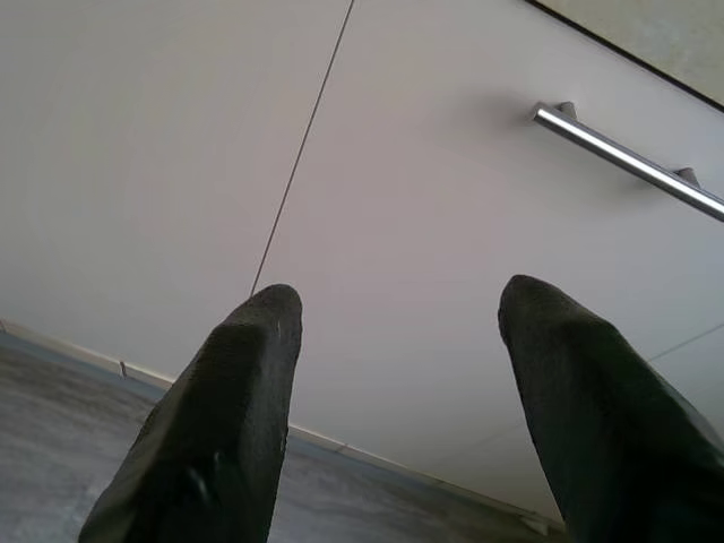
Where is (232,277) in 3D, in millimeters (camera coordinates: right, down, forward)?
(-140, 15, 494)

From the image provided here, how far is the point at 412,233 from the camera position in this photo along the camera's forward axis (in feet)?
1.276

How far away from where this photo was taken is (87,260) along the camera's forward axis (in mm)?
527

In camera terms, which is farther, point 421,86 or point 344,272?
point 344,272

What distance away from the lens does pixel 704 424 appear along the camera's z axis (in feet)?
0.193

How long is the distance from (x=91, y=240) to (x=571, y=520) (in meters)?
0.541

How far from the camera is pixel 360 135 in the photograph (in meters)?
0.330

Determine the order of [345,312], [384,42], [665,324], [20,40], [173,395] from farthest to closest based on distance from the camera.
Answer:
1. [345,312]
2. [665,324]
3. [20,40]
4. [384,42]
5. [173,395]

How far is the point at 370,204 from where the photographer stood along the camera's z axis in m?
0.376

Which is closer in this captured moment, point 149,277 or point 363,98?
point 363,98

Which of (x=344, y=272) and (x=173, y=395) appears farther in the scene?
(x=344, y=272)

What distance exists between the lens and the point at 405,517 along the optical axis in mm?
836

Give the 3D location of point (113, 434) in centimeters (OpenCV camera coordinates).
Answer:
(-39.9, 27.5, 72.8)

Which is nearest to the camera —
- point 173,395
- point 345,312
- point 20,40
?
point 173,395

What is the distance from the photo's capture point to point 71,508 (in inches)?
25.86

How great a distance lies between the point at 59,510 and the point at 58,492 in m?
0.025

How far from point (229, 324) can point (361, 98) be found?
263mm

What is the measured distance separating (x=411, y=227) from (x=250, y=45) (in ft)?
0.597

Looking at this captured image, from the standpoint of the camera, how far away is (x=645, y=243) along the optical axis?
337mm

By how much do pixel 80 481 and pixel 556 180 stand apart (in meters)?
0.767

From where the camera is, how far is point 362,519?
0.808 meters

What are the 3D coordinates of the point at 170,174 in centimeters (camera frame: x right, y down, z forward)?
(-16.8, -7.8, 40.0)

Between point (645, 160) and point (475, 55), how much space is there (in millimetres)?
112
